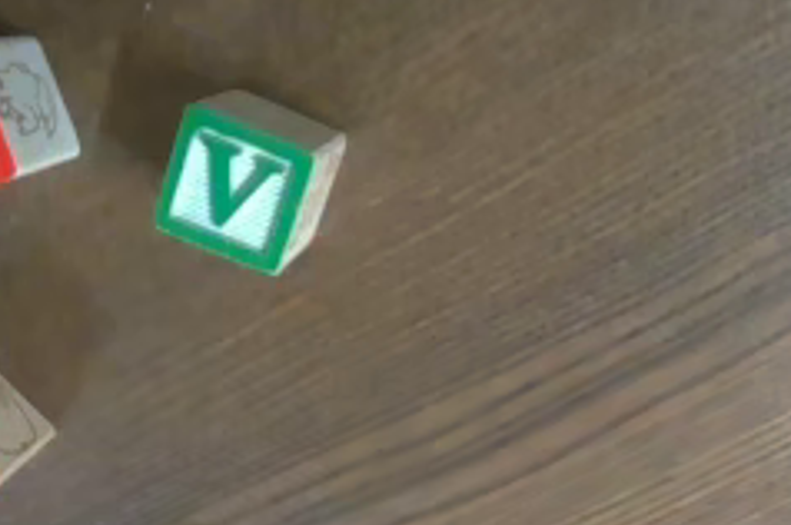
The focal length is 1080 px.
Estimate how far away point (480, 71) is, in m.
0.253
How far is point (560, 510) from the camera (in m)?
0.287
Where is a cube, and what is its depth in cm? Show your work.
Pixel: (250, 181)
Edges: (174, 150), (319, 208)
Size in the image = √((319 − 174)² + (208 − 150)²) = 156 px
Physical size ≈ 3.3 cm
Distance = focal length × physical size / size in the image = 1080 × 3.3 / 156 = 22.8 cm
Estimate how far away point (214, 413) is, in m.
0.285
